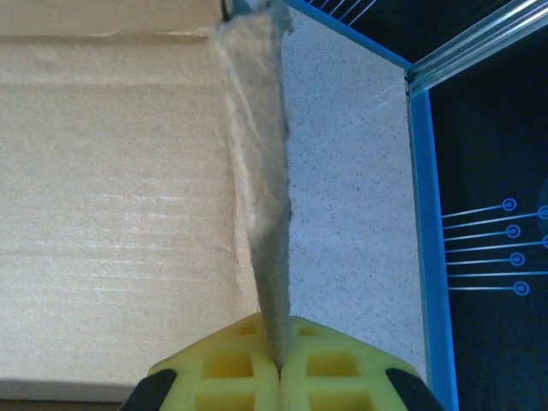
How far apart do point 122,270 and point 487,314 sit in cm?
45.9

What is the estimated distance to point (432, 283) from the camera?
1.601 ft

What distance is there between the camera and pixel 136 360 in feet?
0.667

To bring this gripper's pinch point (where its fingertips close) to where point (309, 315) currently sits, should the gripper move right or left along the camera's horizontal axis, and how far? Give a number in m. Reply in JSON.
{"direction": "right", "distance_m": 0.034}

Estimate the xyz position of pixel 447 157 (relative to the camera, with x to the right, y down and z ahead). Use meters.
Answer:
(0.276, -0.083, 0.535)

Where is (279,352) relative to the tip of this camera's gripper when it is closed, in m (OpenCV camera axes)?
(-0.001, -0.005, -0.025)

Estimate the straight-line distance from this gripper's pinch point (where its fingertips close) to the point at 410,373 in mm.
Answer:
40

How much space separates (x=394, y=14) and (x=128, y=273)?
1.632 feet

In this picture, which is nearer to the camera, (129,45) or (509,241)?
(129,45)

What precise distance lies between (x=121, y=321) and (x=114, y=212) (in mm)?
67

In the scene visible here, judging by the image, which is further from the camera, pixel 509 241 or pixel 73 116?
pixel 509 241

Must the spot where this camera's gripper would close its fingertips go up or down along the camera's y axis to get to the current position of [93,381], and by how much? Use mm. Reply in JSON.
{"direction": "down", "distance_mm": 69}

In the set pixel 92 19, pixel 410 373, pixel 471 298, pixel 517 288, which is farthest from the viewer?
pixel 471 298

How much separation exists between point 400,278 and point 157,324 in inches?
12.94

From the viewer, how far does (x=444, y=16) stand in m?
0.479

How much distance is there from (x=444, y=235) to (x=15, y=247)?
525 millimetres

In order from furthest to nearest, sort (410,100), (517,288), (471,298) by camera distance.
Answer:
(410,100), (471,298), (517,288)

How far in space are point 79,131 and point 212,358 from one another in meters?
0.189

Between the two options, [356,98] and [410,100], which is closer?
[356,98]

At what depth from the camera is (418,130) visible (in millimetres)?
539

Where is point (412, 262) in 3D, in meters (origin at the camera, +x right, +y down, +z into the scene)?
(0.186, 0.073, 0.454)

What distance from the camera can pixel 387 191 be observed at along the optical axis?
45.7 centimetres

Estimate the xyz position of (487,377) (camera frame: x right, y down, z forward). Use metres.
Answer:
(0.277, 0.219, 0.432)

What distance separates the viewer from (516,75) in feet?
1.523

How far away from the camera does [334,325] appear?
36.5 centimetres

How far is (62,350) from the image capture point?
0.199 metres

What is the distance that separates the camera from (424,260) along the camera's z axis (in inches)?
19.28
